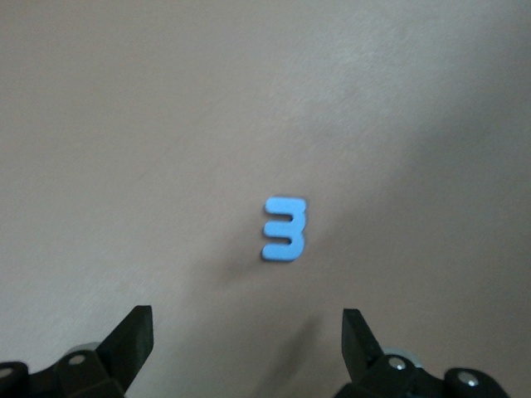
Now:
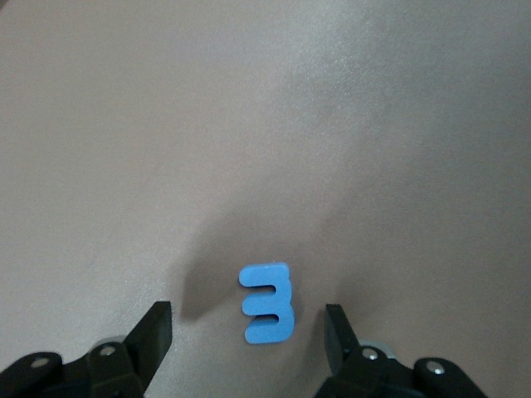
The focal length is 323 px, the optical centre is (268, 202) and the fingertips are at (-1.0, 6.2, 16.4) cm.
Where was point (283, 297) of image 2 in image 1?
[297, 225]
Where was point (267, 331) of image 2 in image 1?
[281, 250]
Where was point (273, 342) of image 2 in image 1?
[284, 260]
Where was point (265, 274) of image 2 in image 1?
[285, 205]
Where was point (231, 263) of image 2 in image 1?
[260, 192]
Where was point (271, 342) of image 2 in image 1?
[283, 259]
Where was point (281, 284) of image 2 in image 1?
[297, 215]
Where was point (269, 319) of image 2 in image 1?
[284, 241]
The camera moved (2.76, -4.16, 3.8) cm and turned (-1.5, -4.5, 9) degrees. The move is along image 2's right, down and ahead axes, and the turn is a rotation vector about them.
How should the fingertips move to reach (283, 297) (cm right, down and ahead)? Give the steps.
Match in image 1: (297, 225)
Lens distortion: small
Without the rotation = (297, 225) rotated by (1.5, 4.5, -9) degrees = (325, 210)
Shift in y = 210 - 297 = -87 px
Pixels from centre = 210 - 202 = 8 px
Depth = (focal length * move down - pixels from centre * move ahead) / shift = (323 * (-4.16) - 8 * 3.8) / (-87) = (-1343.68 - 30.4) / (-87) = -1374.08 / (-87) = 15.8 cm
Right of the camera = (x - centre x) * depth / focal length = (283 - 268) * 15.8 / 323 = 0.7 cm
Down from the camera = (y - centre y) * depth / focal length = (297 - 202) * 15.8 / 323 = 4.6 cm
Offset = (right, down, depth) - fingertips = (0.7, 4.6, 15.8) - (-1.0, 6.2, 16.4) = (1.7, -1.6, -0.6) cm
Would closing now pinch that exact spot? maybe
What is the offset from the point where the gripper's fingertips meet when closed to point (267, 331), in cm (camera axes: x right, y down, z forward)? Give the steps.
Match in image 1: (281, 250)
Lens distortion: small
Without the rotation = (281, 250) rotated by (1.5, 4.5, -9) degrees = (313, 237)
Shift in y = 237 - 331 = -94 px
Pixels from centre = 237 - 202 = 35 px
Depth = (focal length * move down - pixels from centre * move ahead) / shift = (323 * (-4.16) - 35 * 3.8) / (-94) = (-1343.68 - 133) / (-94) = -1476.68 / (-94) = 15.7 cm
Right of the camera = (x - centre x) * depth / focal length = (267 - 268) * 15.7 / 323 = 0.0 cm
Down from the camera = (y - centre y) * depth / focal length = (331 - 202) * 15.7 / 323 = 6.3 cm
Offset = (right, down, depth) - fingertips = (0.0, 6.3, 15.7) - (-1.0, 6.2, 16.4) = (1.0, 0.1, -0.7) cm
Would closing now pinch that exact spot? yes
